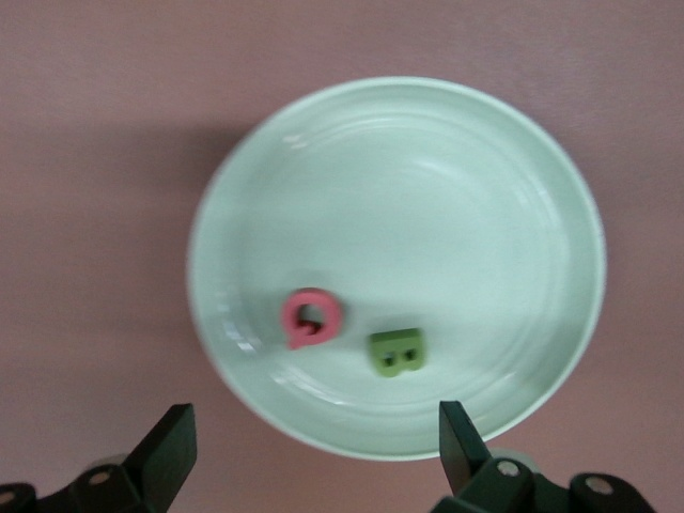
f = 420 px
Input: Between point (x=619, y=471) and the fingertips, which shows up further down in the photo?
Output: Point (x=619, y=471).
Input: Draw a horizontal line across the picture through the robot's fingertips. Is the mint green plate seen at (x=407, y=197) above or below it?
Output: Above.
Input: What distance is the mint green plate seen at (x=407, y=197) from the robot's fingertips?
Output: 0.11m.
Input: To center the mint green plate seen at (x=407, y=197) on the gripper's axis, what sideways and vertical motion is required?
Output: 0.04m to the right / 0.08m up.
